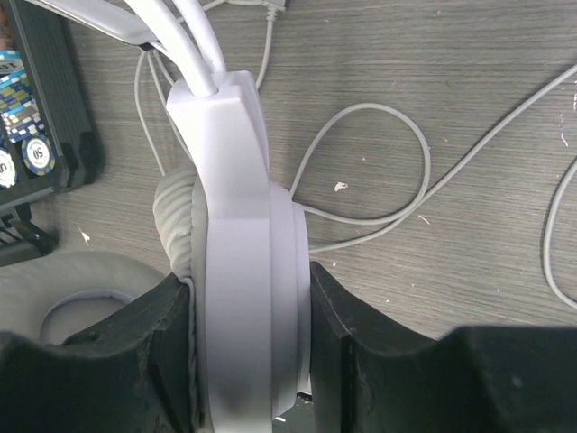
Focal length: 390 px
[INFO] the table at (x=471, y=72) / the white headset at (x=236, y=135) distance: 22.0cm
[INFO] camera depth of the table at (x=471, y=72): 26.1cm
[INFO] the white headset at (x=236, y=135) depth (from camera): 10.0cm
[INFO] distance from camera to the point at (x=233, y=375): 10.2cm
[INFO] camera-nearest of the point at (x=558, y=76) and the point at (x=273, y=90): the point at (x=558, y=76)
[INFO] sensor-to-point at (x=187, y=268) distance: 11.4cm
